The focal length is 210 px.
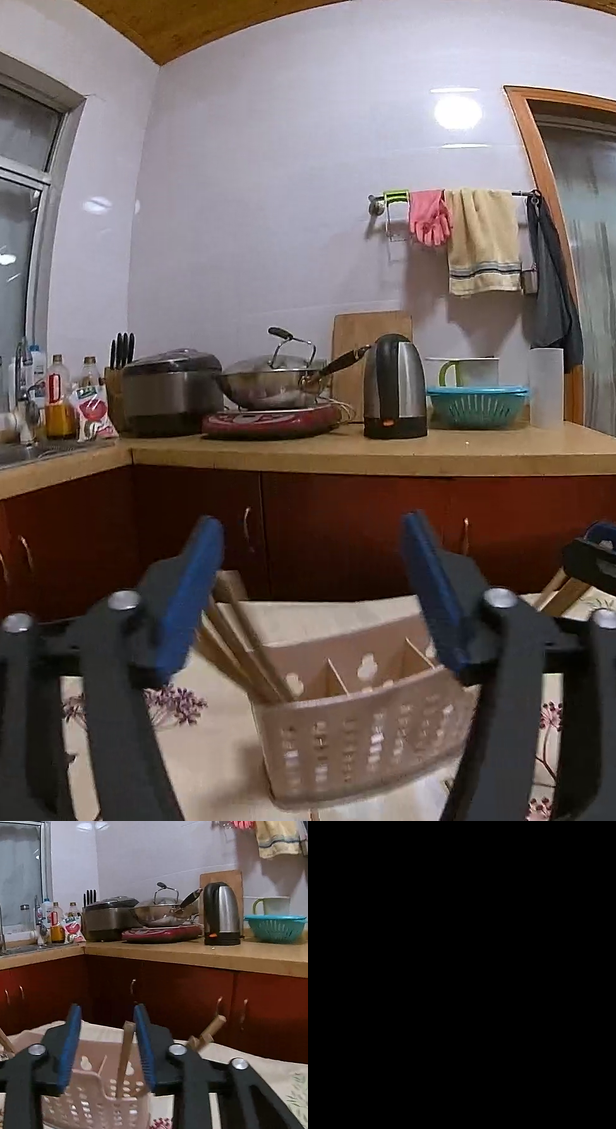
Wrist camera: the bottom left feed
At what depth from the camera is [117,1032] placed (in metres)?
0.585

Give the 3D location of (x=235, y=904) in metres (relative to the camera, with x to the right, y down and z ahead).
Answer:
(0.316, -0.252, 0.712)

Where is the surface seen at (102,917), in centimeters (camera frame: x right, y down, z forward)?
(-26.8, -30.6, 105.4)

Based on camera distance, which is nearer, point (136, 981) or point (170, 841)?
point (136, 981)

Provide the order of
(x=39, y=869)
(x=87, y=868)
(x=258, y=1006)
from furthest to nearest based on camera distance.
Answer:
1. (x=87, y=868)
2. (x=39, y=869)
3. (x=258, y=1006)

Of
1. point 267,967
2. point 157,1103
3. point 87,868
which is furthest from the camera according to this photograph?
point 87,868

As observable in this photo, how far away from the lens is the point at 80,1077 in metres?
0.192

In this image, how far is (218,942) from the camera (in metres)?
0.724

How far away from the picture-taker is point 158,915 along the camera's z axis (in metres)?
0.928

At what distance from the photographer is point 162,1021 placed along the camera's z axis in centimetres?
76.2

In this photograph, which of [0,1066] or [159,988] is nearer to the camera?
[0,1066]

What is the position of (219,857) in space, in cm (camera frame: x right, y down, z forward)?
(39.9, -63.5, 100.2)

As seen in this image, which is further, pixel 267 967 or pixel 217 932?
pixel 217 932

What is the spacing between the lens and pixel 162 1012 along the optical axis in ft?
2.472

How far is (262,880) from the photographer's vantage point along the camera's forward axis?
0.898 m

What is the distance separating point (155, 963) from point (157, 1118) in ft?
1.732

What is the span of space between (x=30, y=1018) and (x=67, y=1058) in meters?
0.885

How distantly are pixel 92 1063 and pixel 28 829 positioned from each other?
1891mm

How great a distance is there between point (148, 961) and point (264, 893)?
723 millimetres

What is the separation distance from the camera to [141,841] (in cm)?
127.3

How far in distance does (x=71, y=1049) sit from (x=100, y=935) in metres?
1.062

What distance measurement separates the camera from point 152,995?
30.33 inches

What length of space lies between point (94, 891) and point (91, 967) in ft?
1.994
